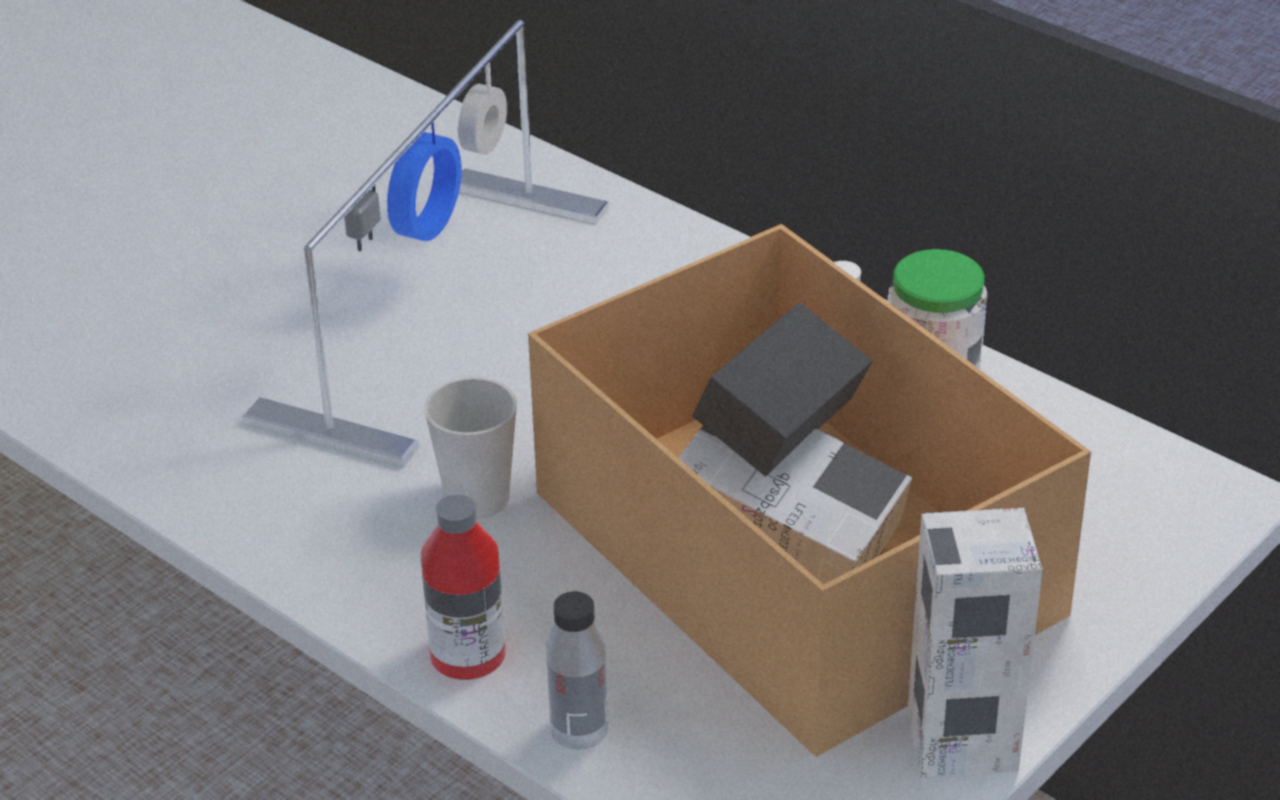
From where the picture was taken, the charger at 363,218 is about 7 ft away.
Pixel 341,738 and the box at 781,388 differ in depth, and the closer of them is the box at 781,388.
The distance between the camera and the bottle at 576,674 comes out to 6 ft.
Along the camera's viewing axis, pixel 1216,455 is 7 ft out.
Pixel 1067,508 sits 6 ft from the camera.
